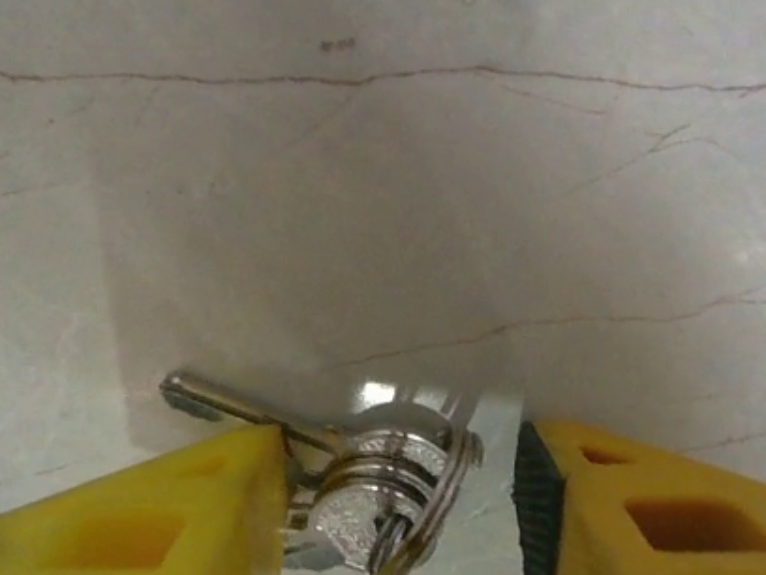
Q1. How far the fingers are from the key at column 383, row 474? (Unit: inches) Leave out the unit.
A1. 0.1

